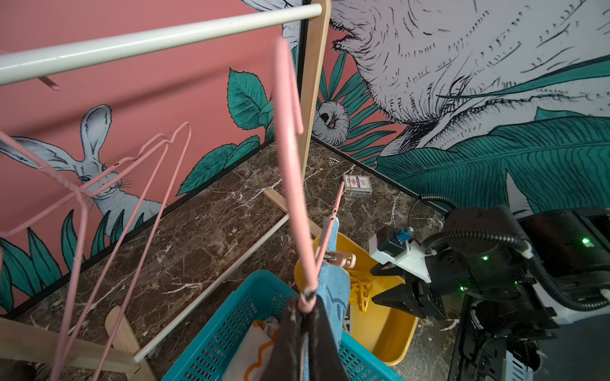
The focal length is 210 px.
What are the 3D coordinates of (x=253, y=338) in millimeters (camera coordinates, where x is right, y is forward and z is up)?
(-78, 360, -243)

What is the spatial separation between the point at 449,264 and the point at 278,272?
1.113 ft

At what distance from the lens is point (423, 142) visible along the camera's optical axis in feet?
2.20

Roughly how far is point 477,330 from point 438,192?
38.5 cm

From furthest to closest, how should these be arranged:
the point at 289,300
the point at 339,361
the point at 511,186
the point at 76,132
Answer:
the point at 511,186, the point at 76,132, the point at 289,300, the point at 339,361

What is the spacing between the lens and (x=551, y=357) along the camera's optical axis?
0.44 meters

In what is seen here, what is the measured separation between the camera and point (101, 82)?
38.8cm

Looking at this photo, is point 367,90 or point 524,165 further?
point 367,90

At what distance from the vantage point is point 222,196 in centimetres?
62.8

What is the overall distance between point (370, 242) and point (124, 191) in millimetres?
557

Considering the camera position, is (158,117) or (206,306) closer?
(206,306)

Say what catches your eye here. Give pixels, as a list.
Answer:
- pink hanger (295, 198)

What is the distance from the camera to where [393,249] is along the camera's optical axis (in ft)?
0.97

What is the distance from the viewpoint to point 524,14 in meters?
0.43

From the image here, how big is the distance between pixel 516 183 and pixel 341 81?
1.900 feet

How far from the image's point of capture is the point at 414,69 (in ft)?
1.94

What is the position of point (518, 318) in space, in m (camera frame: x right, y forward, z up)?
(0.375, 0.365, -0.215)

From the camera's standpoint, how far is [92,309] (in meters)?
0.43
